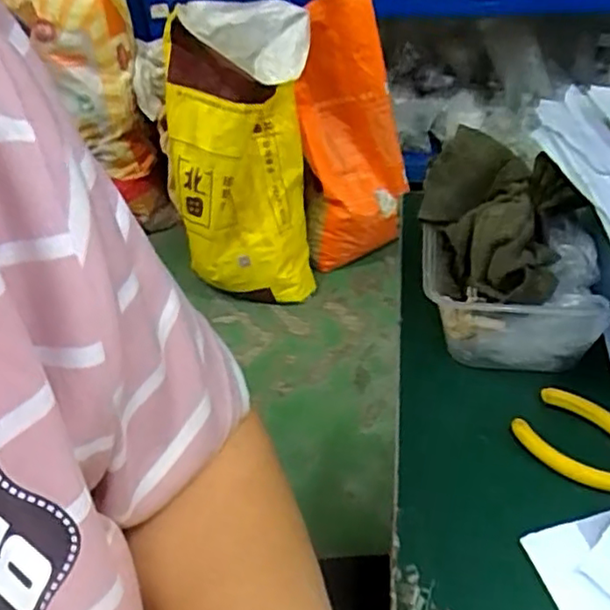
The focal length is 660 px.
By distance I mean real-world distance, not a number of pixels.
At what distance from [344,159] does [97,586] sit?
1716 mm

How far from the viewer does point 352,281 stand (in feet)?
5.814

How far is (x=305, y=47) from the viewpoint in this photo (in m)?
1.619

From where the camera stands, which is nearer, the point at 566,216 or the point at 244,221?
the point at 566,216

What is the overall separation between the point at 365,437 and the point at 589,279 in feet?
3.319

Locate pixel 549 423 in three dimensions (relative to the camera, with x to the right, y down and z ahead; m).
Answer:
(0.128, 0.063, 0.338)

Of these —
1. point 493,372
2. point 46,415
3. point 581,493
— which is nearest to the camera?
point 46,415

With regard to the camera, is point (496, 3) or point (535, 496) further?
point (496, 3)

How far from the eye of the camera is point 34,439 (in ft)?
0.574

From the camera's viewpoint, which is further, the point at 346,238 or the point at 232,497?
the point at 346,238

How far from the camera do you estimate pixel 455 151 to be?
0.412 meters

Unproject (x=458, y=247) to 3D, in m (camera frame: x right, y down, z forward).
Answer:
(0.090, -0.033, 0.383)

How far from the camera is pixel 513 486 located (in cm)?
31.5

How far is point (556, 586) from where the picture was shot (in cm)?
26.9

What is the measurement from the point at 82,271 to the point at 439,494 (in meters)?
0.209

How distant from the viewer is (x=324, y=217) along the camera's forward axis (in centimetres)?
179.7

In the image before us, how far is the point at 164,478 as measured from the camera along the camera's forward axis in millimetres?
256

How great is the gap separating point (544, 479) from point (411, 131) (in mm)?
1960

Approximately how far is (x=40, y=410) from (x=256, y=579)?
0.114 m

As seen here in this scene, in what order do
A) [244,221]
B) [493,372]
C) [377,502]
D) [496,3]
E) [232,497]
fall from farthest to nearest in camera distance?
[496,3] → [244,221] → [377,502] → [493,372] → [232,497]

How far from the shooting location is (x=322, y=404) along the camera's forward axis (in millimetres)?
1384

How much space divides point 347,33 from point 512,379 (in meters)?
1.468

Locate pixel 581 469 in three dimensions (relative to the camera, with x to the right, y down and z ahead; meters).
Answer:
(0.134, 0.080, 0.310)
